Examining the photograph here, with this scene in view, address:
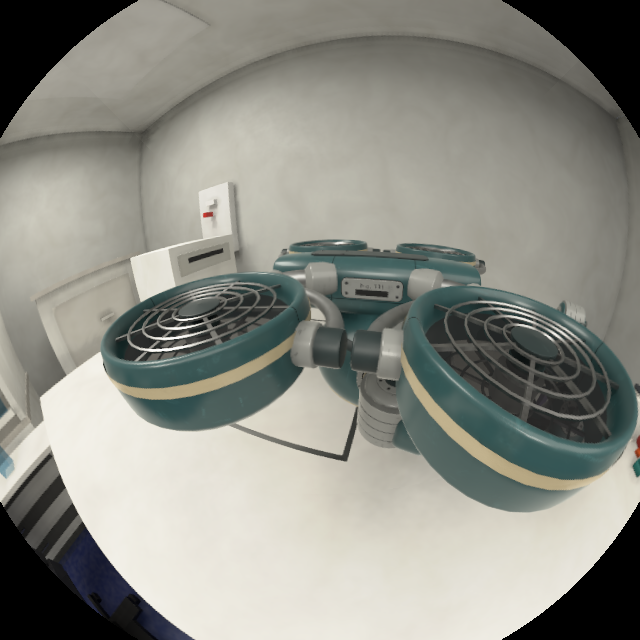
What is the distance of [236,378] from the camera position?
13.4cm

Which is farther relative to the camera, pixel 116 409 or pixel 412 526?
pixel 116 409

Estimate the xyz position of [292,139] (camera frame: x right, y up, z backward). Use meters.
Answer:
(-0.195, 1.277, -1.197)

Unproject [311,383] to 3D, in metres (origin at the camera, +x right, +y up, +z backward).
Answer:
(-0.027, -0.204, -0.691)

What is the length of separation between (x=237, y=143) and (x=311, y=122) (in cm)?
63.6

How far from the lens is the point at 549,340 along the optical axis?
11.4 centimetres

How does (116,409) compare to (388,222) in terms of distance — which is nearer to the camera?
(116,409)

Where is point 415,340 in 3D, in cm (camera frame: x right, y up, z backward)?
(5.8, -1.3, -12.7)

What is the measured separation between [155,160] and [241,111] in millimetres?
1280

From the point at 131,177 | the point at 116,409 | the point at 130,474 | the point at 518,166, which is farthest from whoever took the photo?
the point at 131,177

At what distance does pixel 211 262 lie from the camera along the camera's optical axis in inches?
47.79

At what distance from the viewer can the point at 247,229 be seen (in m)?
1.610

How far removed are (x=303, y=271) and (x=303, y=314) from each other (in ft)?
0.619

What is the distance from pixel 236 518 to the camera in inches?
11.65

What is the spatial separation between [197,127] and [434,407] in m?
2.499

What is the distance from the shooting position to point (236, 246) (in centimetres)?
166.0

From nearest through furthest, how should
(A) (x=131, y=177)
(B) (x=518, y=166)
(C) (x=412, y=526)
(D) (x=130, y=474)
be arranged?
1. (C) (x=412, y=526)
2. (D) (x=130, y=474)
3. (B) (x=518, y=166)
4. (A) (x=131, y=177)

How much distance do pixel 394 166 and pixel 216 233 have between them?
1.450 meters

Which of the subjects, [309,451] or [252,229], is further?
[252,229]

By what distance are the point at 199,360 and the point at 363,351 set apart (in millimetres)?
111

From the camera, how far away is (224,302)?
230 millimetres

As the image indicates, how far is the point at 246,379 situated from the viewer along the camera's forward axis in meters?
0.141

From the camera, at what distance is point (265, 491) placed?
36.3 centimetres
